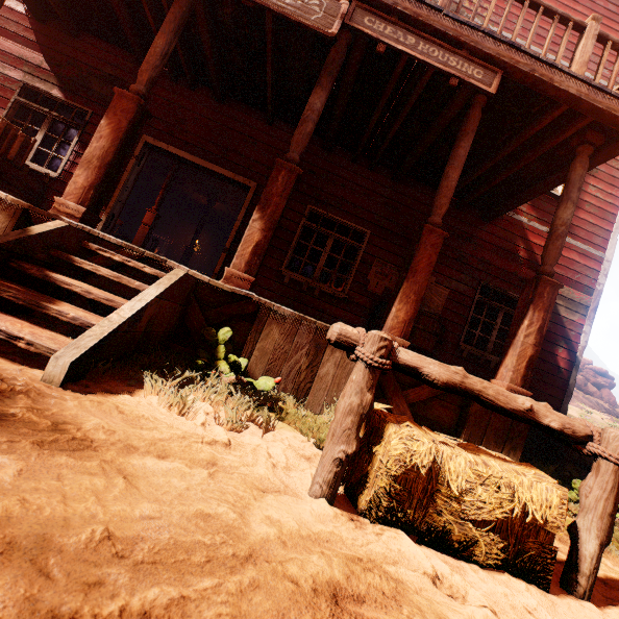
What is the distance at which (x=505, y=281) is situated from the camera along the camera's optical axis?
23.8 feet

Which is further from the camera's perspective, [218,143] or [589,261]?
[589,261]

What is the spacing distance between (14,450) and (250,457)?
1074 mm

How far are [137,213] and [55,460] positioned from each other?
19671mm

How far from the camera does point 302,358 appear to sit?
12.2 feet

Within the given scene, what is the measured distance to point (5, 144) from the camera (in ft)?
17.6

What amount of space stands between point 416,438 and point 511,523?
70cm

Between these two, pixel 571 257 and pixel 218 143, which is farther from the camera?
pixel 571 257

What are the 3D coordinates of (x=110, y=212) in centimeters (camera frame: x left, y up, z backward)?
(379, 187, -630)

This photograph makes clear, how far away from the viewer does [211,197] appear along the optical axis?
46.2 feet

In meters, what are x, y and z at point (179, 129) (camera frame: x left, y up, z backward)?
(2.63, 3.65, -6.64)

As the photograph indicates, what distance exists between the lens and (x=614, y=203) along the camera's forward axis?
7.65m

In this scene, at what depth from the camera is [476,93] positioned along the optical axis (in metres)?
4.47

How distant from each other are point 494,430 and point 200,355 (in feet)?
11.6

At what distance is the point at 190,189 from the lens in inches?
555

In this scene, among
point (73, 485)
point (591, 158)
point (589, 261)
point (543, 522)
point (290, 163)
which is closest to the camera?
point (73, 485)

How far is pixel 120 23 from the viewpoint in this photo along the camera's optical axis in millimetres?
5642

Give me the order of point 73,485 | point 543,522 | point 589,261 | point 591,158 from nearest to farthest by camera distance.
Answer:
point 73,485 < point 543,522 < point 591,158 < point 589,261

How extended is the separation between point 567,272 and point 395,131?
201 inches

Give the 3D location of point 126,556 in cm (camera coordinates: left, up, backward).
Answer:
(50, -68, -93)

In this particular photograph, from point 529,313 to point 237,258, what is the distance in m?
3.71

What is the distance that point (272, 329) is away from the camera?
12.2 ft

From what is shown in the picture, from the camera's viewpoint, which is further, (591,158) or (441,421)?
(591,158)
